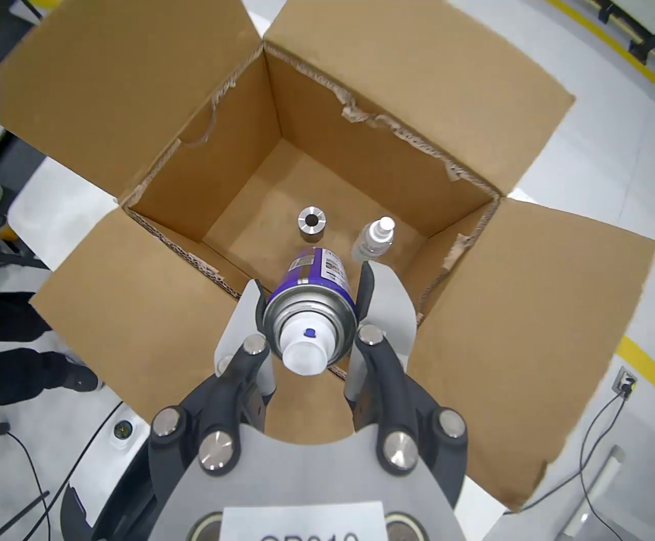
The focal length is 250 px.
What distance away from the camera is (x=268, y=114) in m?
0.345

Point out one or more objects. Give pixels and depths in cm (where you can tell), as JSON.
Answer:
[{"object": "purple spray can", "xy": [313, 287], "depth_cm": 10.6}, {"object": "small metal cylinder", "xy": [312, 224], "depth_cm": 36.1}, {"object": "small clear spray bottle", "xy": [373, 240]}]

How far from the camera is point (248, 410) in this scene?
73 millimetres

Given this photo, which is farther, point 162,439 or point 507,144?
point 507,144

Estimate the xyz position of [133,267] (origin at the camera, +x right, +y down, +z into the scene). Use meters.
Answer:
(-0.172, 0.000, 0.224)

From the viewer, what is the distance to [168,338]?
21.1 cm

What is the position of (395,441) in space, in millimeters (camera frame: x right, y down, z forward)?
(18, 42, 59)

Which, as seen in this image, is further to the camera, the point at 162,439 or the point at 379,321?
the point at 379,321

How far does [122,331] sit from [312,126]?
32.2cm

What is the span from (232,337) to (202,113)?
266 millimetres

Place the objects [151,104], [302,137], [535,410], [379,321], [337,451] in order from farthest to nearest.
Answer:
1. [302,137]
2. [151,104]
3. [535,410]
4. [379,321]
5. [337,451]

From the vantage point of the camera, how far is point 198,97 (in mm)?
242

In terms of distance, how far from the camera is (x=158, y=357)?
8.12 inches

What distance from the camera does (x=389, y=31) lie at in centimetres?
24.0

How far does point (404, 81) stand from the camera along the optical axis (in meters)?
0.242

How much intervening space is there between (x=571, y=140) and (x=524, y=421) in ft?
5.375

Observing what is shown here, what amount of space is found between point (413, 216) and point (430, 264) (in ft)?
0.353

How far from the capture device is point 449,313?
21.9 centimetres
